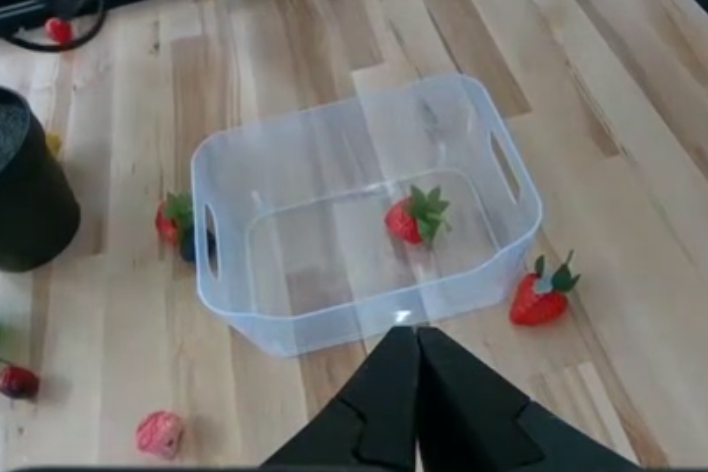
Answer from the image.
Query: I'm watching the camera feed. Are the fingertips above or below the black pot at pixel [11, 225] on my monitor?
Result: In the 2D image, the fingertips are below the black pot at pixel [11, 225].
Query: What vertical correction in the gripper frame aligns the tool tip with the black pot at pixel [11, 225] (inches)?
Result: Go 2.2 in down.
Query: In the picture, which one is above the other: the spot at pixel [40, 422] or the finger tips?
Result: In the picture, the finger tips are above the spot at pixel [40, 422].
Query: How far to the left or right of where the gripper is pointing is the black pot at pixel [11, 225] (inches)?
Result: Approximately 10.2 in left.
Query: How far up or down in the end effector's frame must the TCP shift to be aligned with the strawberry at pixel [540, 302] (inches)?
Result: The gripper should go 3.4 in down.
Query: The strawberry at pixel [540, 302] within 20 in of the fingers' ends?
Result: Yes.
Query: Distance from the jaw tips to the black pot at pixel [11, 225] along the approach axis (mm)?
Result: The black pot at pixel [11, 225]: 272 mm.
